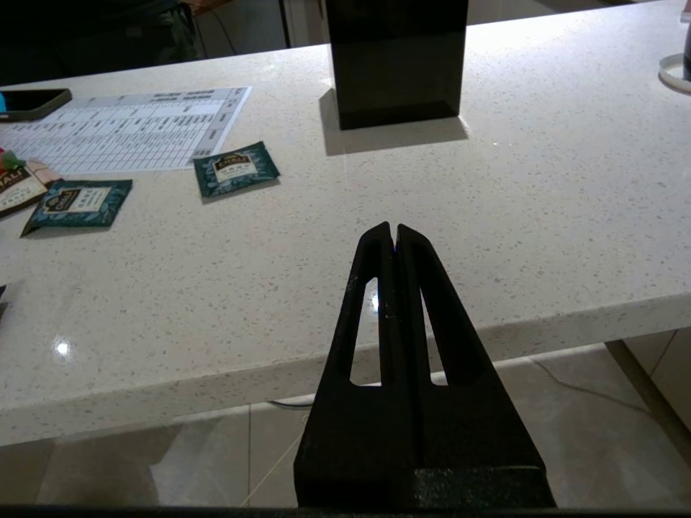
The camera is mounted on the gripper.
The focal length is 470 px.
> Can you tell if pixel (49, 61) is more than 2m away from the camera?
No
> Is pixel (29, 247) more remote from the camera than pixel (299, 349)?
Yes
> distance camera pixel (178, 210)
0.433m
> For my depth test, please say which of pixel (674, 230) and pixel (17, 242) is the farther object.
Pixel (17, 242)
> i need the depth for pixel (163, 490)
1.109m
